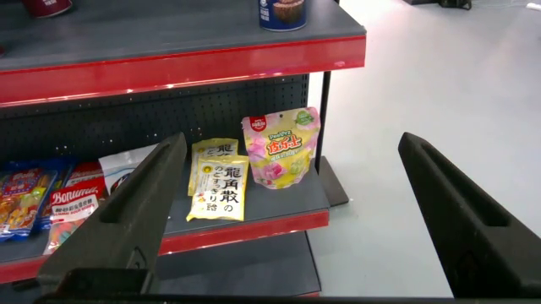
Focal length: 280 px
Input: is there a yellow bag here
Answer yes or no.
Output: yes
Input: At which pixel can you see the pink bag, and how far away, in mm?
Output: (281, 145), 655 mm
